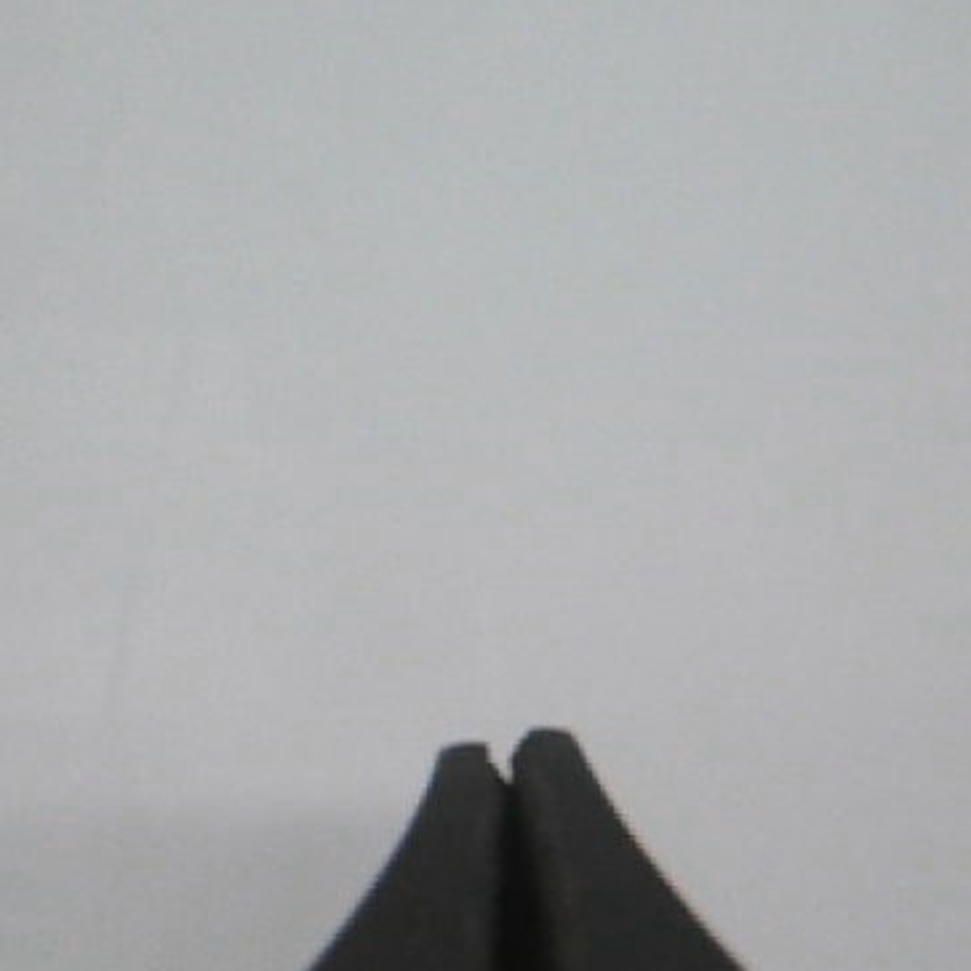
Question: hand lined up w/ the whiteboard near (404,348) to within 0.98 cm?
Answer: Nope

